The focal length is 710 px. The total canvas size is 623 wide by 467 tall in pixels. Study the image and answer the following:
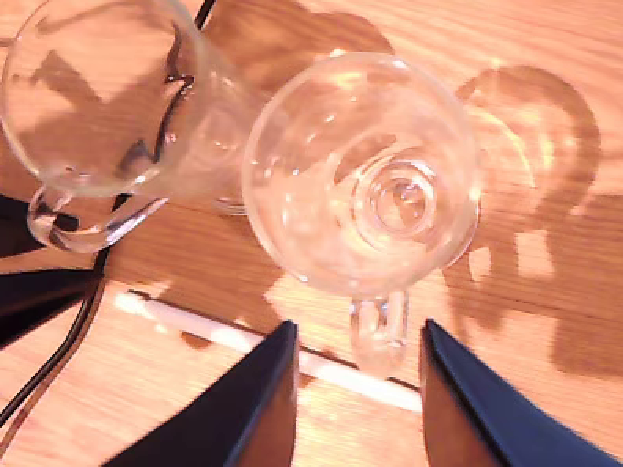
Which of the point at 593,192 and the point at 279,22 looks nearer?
the point at 593,192

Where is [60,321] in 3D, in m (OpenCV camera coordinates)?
(-0.110, 0.038, 0.324)

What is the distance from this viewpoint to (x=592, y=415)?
0.878 ft

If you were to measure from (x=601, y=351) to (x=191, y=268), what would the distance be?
169 millimetres

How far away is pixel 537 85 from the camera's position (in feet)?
0.921

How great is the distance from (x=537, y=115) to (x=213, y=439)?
0.745 ft

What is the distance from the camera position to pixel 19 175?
1.097ft

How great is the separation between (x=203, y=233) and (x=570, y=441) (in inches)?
9.36

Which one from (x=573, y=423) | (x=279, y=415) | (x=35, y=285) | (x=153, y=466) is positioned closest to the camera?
(x=153, y=466)

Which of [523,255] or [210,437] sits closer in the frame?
[210,437]

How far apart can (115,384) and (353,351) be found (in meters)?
0.104

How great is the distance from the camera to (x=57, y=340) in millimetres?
324

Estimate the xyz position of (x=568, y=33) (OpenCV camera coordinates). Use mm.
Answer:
(103, -80, 279)

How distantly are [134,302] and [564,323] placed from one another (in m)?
0.177

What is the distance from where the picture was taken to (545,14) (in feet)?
0.925

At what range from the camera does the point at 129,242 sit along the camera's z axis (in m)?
0.319

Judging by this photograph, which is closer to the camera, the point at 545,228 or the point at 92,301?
the point at 545,228

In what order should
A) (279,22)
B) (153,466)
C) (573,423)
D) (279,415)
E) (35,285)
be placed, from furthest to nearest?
(279,22) → (573,423) → (35,285) → (279,415) → (153,466)

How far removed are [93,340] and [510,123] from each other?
200 mm

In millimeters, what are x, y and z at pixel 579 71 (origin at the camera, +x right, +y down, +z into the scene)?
(107, -64, 277)

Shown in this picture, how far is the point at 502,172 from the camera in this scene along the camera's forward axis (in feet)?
0.925

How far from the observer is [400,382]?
286 millimetres

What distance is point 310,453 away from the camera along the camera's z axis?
0.293m
